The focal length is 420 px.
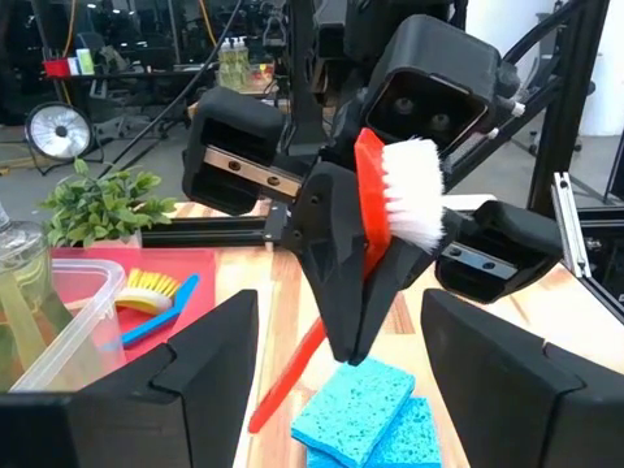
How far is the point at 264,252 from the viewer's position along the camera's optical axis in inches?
25.28

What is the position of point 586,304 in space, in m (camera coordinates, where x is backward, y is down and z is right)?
(-0.504, 0.085, 0.328)

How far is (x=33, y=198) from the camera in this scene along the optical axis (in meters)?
3.167

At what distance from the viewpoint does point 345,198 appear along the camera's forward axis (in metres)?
0.179

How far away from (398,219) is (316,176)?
0.042 m

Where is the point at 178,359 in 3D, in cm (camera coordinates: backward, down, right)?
(-6.8, 2.0, -2.2)

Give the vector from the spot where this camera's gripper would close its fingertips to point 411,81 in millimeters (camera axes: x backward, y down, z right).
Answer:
(-63, -83, 32)

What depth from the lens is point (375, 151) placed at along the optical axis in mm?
167

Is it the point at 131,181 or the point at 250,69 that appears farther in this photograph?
the point at 250,69

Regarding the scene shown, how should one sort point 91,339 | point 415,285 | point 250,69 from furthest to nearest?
1. point 250,69
2. point 415,285
3. point 91,339

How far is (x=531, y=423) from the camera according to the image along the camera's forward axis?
64 millimetres

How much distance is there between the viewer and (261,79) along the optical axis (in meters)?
2.086

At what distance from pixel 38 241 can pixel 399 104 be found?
23.9 cm

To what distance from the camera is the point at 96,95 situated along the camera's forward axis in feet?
13.059

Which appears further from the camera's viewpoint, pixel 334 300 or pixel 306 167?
pixel 306 167

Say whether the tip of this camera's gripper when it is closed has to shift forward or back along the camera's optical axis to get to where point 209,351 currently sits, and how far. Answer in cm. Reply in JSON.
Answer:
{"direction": "back", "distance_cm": 3.9}

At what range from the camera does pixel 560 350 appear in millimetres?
72

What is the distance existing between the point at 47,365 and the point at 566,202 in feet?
2.061

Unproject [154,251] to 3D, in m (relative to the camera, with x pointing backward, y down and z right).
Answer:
(-0.526, 0.022, -0.199)

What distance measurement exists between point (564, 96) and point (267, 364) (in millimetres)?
503

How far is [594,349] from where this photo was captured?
0.436 meters

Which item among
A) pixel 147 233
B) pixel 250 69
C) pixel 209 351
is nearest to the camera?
pixel 209 351

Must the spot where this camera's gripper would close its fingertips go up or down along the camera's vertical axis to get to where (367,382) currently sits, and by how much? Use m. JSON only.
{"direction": "down", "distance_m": 0.109}

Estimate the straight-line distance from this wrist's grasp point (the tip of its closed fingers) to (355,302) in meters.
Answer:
0.057

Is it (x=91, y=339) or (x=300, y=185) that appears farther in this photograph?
(x=91, y=339)

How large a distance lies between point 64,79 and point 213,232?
396.8 centimetres

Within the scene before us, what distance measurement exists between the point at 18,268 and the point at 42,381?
2.83 inches
